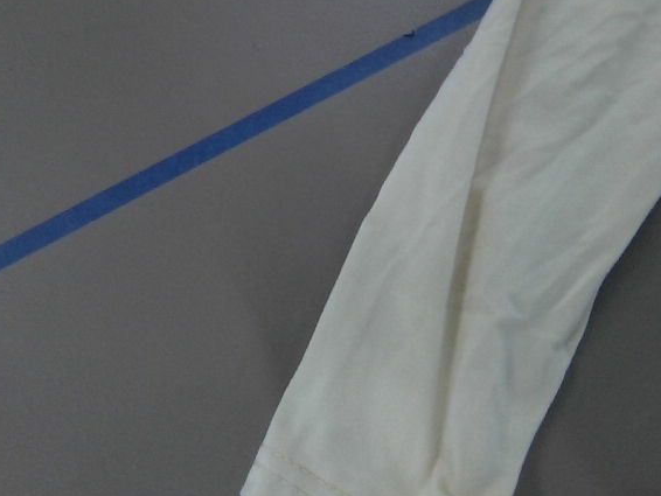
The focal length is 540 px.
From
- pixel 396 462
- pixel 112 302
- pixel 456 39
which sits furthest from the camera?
pixel 456 39

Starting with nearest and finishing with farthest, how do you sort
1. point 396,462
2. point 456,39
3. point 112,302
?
1. point 396,462
2. point 112,302
3. point 456,39

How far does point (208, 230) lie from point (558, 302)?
0.135m

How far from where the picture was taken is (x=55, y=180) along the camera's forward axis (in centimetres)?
22.4

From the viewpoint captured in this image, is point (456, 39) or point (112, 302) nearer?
point (112, 302)

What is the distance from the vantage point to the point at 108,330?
20.8 cm

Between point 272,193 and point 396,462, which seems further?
point 272,193

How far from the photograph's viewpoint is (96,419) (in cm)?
20.1

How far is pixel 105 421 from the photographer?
20.1 cm

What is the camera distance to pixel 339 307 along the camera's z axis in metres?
0.203

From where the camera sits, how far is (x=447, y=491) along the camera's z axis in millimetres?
184

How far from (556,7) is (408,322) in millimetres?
149

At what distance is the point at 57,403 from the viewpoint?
203 mm

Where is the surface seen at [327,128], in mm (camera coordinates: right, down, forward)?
(-1, -50, 226)

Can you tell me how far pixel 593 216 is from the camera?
20.4 centimetres

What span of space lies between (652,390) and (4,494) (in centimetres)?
23.8

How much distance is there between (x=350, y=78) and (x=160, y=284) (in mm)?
116

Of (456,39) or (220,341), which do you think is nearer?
(220,341)

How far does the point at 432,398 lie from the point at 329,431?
0.125ft

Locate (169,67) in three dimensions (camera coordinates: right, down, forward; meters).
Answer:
(-0.070, -0.079, 0.235)

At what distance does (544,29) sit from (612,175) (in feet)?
0.226

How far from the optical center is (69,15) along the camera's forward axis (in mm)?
243

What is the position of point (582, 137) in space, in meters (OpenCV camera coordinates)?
(0.100, -0.044, 0.215)
